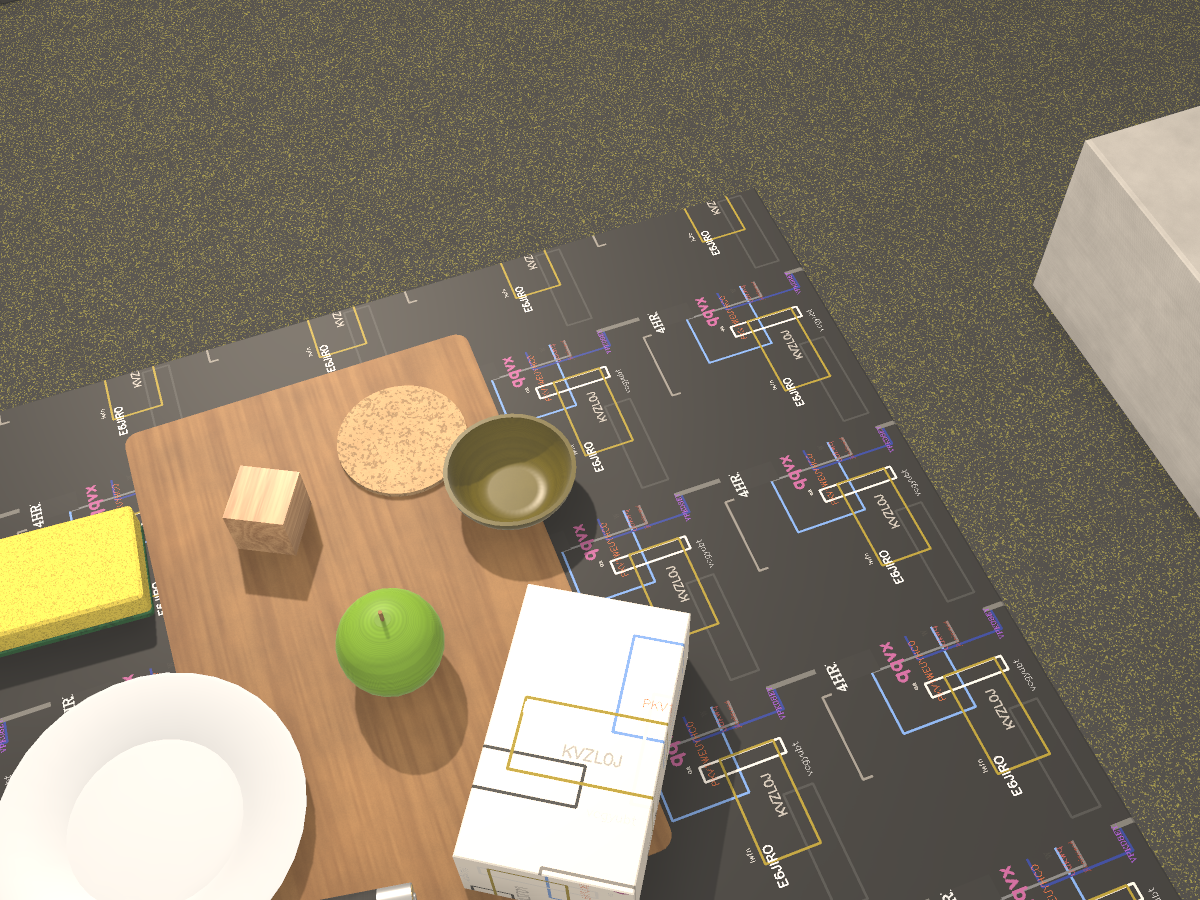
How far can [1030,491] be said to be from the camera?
5.443 feet

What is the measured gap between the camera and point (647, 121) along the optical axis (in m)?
2.022

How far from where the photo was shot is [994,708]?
2.825ft

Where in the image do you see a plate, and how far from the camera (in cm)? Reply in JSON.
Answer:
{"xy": [155, 797], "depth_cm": 83.8}

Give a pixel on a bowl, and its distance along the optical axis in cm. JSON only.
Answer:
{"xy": [509, 471], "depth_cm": 96.1}

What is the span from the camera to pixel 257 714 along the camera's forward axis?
0.856m

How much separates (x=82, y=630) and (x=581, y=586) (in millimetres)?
326

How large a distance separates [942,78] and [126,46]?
1247 millimetres

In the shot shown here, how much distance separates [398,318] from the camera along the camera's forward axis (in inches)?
41.14

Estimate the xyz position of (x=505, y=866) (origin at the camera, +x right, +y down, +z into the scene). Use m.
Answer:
(-0.051, 0.226, 0.752)

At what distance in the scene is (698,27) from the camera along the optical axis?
6.996ft

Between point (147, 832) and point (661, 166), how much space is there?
1.356m

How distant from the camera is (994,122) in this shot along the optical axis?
2.003m

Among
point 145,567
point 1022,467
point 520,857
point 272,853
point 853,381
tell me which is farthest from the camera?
point 1022,467

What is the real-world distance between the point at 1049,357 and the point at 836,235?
330mm

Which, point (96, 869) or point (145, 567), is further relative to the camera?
point (145, 567)

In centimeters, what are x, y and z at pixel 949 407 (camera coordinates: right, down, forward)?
(43.7, -5.3, 172.9)

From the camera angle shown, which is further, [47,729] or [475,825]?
[47,729]

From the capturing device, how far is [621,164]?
1.975m
